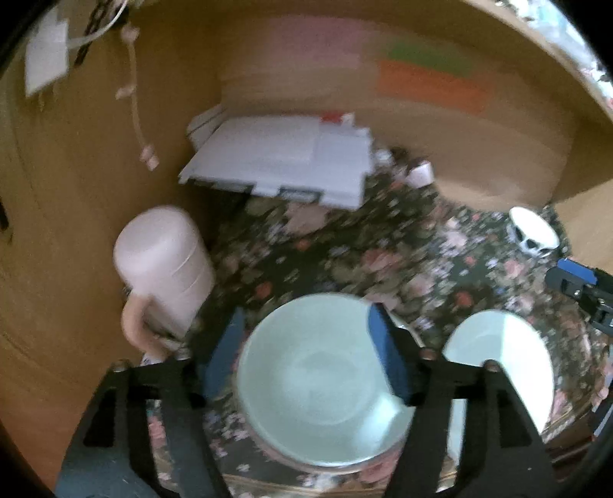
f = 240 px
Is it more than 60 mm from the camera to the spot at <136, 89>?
Yes.
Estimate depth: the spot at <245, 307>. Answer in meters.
0.271 m.
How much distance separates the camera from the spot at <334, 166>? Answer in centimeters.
23.6 cm.
